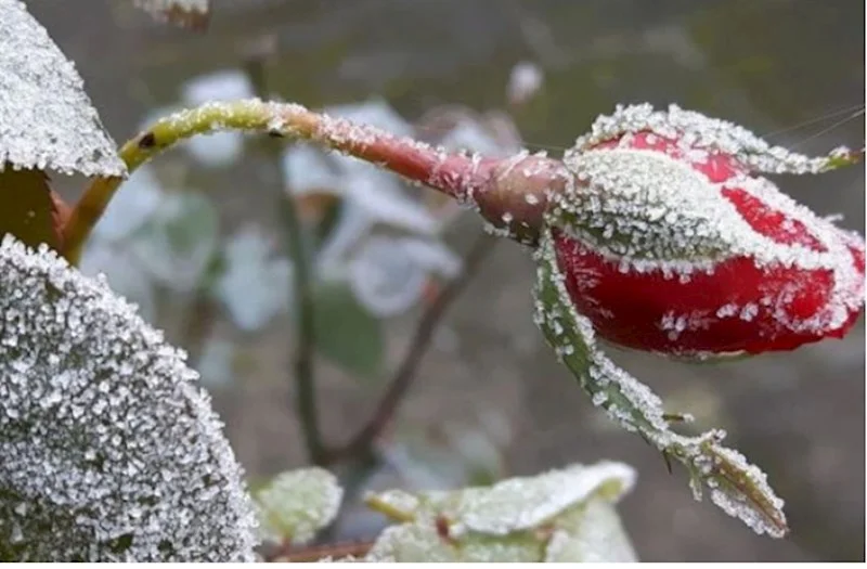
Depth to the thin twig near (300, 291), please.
That's 0.345 m.
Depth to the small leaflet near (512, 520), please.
That's 0.221 m.
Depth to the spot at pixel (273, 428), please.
That's 0.492 m.
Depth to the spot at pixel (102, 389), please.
That's 0.168 m.
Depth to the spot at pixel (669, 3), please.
That's 0.407 m.
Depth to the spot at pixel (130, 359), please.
That's 0.168 m.
